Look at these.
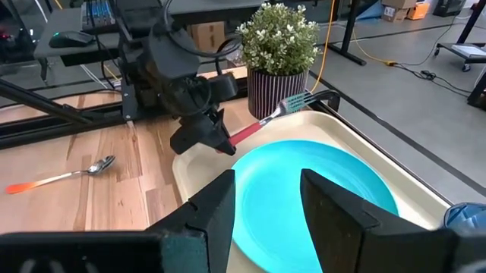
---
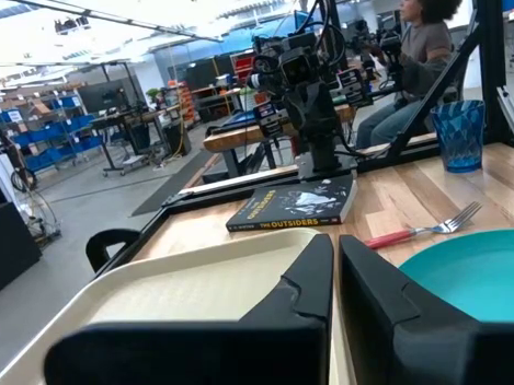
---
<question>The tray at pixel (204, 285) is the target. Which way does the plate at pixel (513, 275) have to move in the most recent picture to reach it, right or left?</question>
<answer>left</answer>
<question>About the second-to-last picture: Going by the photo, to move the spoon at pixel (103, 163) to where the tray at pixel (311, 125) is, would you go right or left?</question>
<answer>right</answer>
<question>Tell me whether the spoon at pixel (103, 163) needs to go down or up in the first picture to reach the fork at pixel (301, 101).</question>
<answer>up</answer>
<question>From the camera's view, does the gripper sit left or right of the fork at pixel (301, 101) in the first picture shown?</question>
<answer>left</answer>
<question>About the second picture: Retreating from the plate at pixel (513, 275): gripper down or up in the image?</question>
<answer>up</answer>
